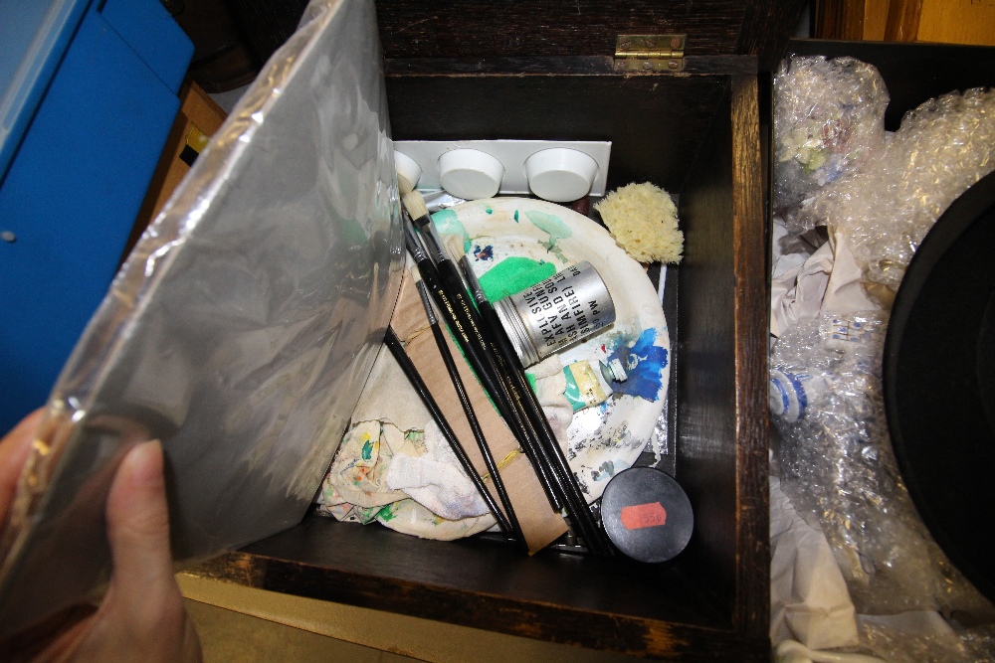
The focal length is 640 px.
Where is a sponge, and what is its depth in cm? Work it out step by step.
Position in the image: (643, 223)
Edge pixels: (612, 192), (680, 258)
Apparent size = √((680 - 612)² + (258 - 192)²) = 95 px
Actual size ≈ 5.6 cm
Distance from the camera = focal length · actual size / apparent size = 640 · 5.6 / 95 = 37.7 cm
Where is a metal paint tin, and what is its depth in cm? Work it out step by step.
Position in the image: (556, 312)
Edge pixels: (507, 336), (607, 287)
Apparent size = √((607 - 507)² + (336 - 287)²) = 111 px
Actual size ≈ 6.1 cm
Distance from the camera = focal length · actual size / apparent size = 640 · 6.1 / 111 = 35.2 cm
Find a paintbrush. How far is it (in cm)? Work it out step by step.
Position in the image: (536, 417)
Edge pixels: (456, 248), (602, 555)
Apparent size = √((602 - 456)² + (555 - 248)²) = 340 px
Actual size ≈ 18.6 cm
Distance from the camera = focal length · actual size / apparent size = 640 · 18.6 / 340 = 35.0 cm
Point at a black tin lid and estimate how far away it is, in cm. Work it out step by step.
Position in the image: (647, 514)
Edge pixels: (615, 475), (678, 553)
Apparent size = √((678 - 615)² + (553 - 475)²) = 100 px
Actual size ≈ 5.3 cm
Distance from the camera = focal length · actual size / apparent size = 640 · 5.3 / 100 = 33.9 cm
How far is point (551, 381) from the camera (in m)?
0.376
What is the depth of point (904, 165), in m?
0.356
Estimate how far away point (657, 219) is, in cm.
37.7
